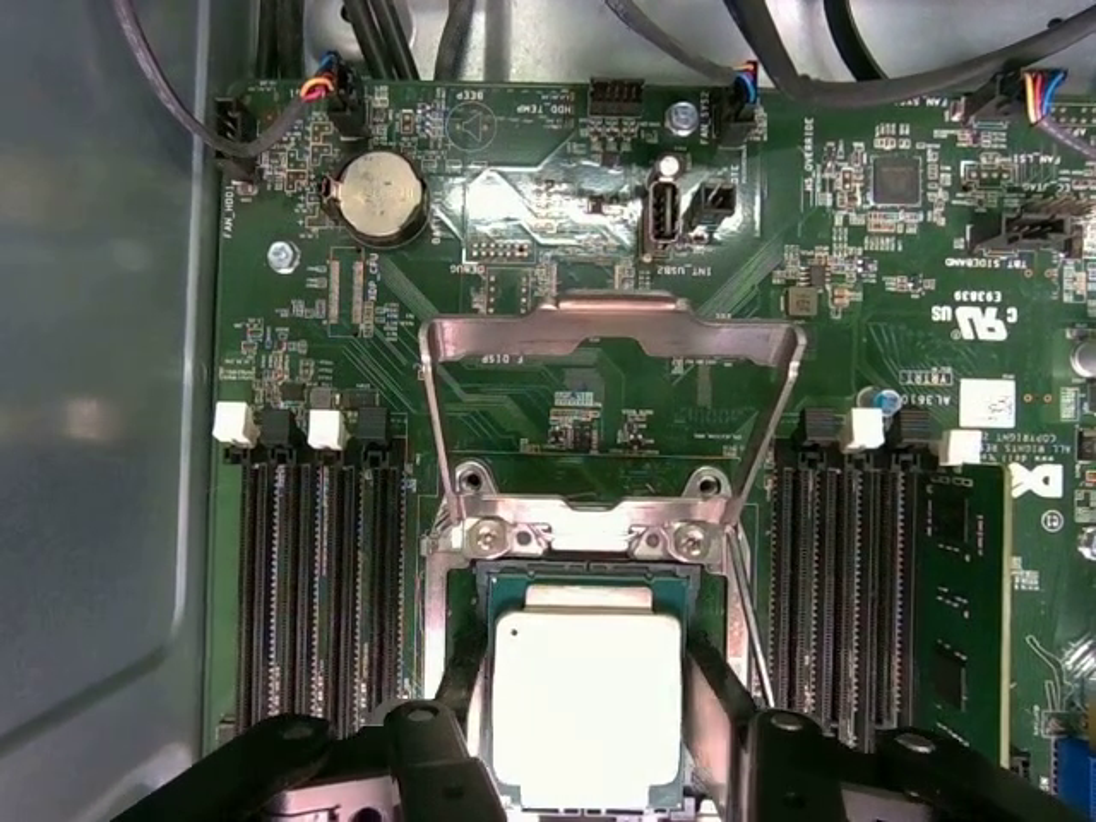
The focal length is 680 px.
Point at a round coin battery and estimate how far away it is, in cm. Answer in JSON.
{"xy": [381, 192], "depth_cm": 15.8}
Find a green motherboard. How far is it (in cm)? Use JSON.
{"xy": [565, 257], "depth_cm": 16.4}
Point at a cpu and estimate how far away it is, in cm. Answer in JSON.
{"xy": [586, 709], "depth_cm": 14.9}
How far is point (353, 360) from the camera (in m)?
0.16
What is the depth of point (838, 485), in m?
0.16
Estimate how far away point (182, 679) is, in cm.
15.6
